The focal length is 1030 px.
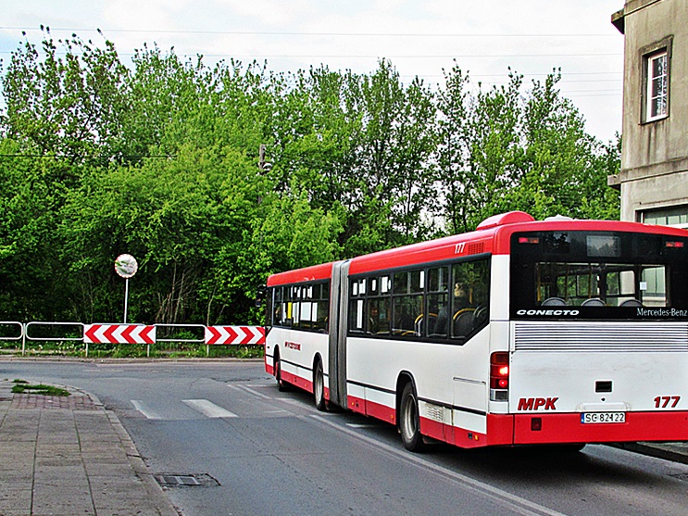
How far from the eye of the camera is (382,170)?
53.9m

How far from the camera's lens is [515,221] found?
1187cm

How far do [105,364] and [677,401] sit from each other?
76.2ft

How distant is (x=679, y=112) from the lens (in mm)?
19535

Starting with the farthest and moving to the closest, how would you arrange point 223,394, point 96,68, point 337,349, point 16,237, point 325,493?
point 96,68 > point 16,237 > point 223,394 > point 337,349 > point 325,493

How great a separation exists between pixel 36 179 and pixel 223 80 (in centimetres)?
1384

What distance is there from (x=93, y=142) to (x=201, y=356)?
48.0 feet

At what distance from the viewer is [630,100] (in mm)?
21033

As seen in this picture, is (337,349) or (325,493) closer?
(325,493)

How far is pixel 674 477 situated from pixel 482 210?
41.1m

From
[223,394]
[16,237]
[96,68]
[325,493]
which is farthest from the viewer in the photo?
[96,68]

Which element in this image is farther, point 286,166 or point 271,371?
point 286,166

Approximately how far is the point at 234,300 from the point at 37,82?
1382 centimetres

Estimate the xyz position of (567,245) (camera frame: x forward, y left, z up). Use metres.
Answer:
(10.70, -2.34, 0.13)

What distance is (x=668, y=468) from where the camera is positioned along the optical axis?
1154 cm

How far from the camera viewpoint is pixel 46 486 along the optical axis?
949cm

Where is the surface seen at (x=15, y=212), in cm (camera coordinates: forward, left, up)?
(3718, 1154, 159)

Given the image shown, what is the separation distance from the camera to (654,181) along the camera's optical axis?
2018cm

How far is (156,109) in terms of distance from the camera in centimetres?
4567

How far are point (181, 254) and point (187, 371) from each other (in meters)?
8.75

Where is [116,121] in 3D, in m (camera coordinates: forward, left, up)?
(46.39, 10.03, 6.01)

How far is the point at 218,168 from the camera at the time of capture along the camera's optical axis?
38.6m
